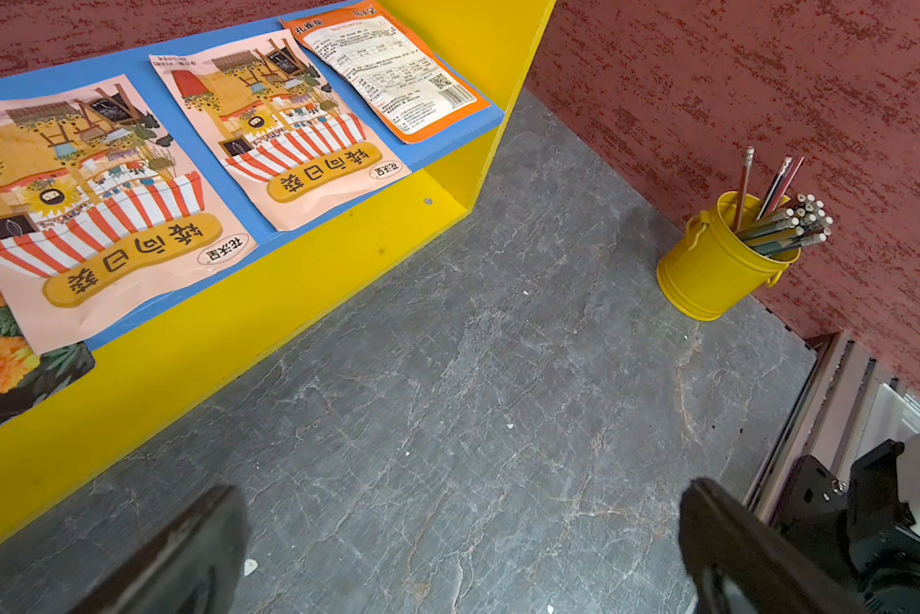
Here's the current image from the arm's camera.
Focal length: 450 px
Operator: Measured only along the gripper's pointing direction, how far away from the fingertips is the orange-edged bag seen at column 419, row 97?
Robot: Estimated 0.348 metres.
